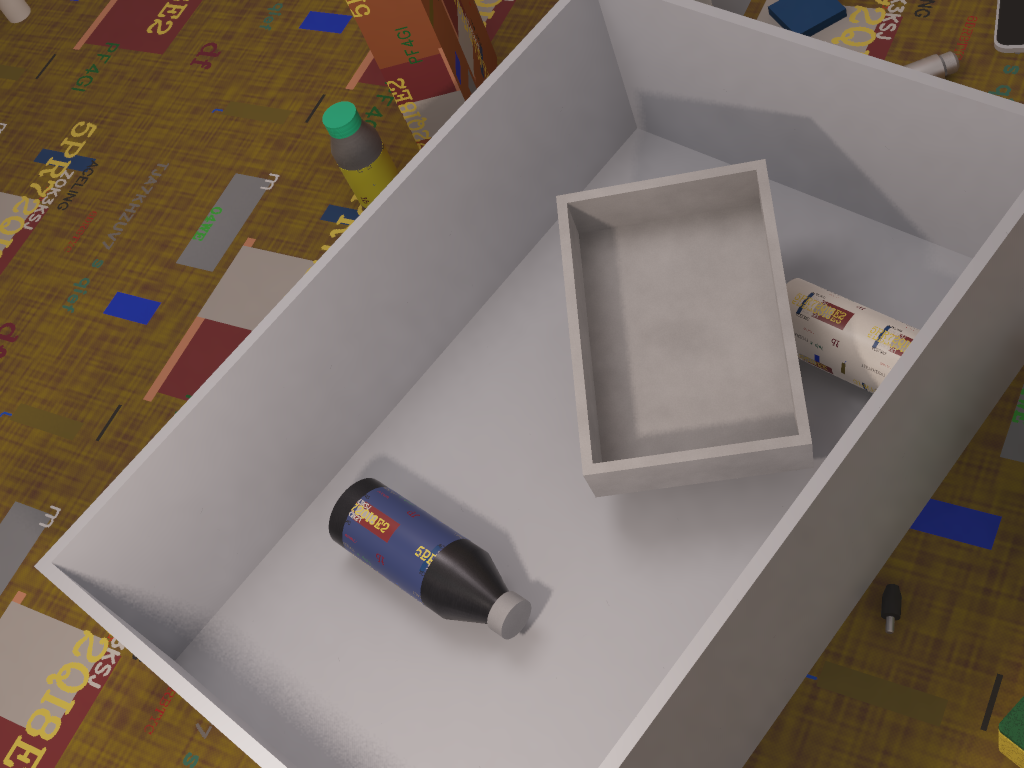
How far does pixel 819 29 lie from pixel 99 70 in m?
0.761

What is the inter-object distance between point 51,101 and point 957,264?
3.140 ft

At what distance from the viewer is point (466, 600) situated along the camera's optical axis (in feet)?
3.017

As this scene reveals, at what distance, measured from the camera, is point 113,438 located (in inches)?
45.55

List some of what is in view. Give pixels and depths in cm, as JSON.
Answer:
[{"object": "bottle", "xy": [425, 558], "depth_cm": 93.4}, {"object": "plug", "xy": [891, 606], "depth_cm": 86.8}]

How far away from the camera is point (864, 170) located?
39.69 inches

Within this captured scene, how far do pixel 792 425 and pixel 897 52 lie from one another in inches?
15.54

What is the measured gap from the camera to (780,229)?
1072mm

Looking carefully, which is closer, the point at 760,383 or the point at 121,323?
the point at 760,383

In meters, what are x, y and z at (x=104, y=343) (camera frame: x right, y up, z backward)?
(-0.367, 0.036, -1.224)

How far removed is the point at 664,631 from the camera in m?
0.913

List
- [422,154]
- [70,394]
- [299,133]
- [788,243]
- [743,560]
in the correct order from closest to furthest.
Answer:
1. [743,560]
2. [422,154]
3. [788,243]
4. [70,394]
5. [299,133]

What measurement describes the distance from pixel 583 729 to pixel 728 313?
308 mm

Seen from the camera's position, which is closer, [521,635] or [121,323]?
[521,635]

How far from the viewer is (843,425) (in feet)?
3.149

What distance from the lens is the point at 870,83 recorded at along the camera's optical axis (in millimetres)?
926

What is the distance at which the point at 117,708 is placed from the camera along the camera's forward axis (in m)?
1.007

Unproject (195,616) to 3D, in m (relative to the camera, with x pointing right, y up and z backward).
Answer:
(-0.235, -0.172, -1.009)
